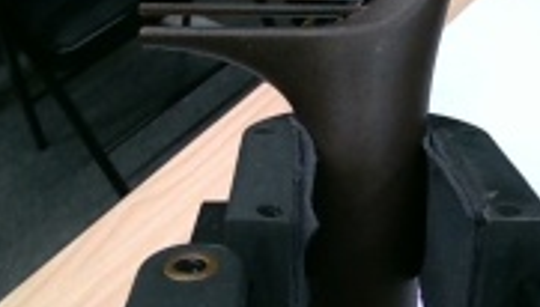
the point at [55, 293] observed depth:
37.2 centimeters
distance from camera to the point at [129, 123]:
154.4 centimeters
the point at [326, 49] observed depth:
9.4 centimeters
far object the point at [457, 260] vs the point at [159, 153]:
the point at [159, 153]
depth reading for the point at [320, 49]:
9.4 centimeters
the point at [159, 153] → the point at [320, 49] length:
137.4 centimeters
